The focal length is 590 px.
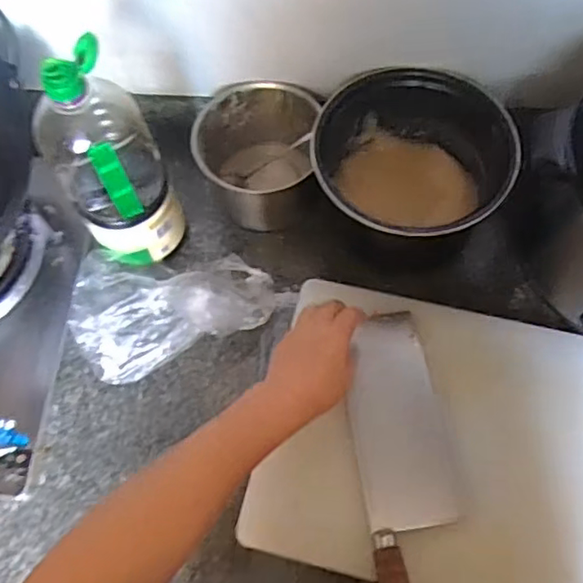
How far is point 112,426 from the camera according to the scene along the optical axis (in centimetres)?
67.0

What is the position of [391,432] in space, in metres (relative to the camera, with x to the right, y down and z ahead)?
(0.106, 0.149, 0.625)

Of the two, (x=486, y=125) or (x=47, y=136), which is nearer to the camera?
(x=47, y=136)

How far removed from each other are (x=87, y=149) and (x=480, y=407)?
47.3 cm

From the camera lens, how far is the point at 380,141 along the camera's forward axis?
0.732 meters

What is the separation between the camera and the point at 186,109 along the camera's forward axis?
785 millimetres

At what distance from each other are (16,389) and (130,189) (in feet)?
1.286

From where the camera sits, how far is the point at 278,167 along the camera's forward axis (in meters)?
0.786

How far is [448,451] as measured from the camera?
2.023ft

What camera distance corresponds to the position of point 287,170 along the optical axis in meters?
0.787

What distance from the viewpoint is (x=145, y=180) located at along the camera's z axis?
0.619 m

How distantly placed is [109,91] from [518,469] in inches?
21.81

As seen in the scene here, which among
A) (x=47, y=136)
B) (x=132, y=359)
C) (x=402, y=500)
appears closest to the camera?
(x=47, y=136)

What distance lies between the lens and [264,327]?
2.293 ft

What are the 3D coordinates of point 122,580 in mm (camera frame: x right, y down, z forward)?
(-99, 170, 346)

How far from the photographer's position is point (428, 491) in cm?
60.5

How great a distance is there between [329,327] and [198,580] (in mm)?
294

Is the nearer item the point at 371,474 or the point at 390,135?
the point at 371,474

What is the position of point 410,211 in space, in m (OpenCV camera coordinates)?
(0.150, -0.100, 0.743)

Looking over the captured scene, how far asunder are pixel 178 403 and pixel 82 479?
130 millimetres

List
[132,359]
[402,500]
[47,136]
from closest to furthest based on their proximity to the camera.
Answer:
[47,136] < [402,500] < [132,359]

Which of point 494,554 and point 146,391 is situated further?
point 146,391

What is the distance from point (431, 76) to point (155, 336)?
0.425m
